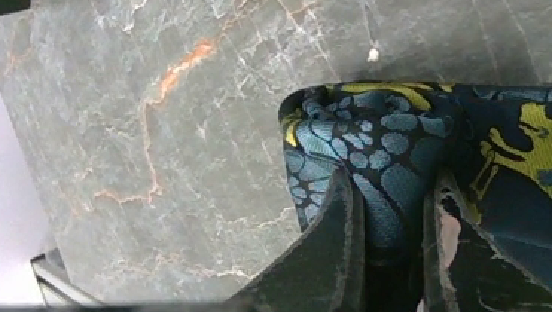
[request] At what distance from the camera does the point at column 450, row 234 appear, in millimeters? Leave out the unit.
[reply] 100
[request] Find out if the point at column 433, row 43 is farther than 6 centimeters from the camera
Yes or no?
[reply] Yes.
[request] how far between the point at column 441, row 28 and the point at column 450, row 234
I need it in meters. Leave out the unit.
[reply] 0.061
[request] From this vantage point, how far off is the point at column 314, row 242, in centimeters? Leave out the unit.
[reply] 10.1
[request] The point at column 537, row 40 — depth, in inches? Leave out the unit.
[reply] 4.9
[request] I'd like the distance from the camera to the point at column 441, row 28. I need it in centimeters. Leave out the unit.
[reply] 14.3
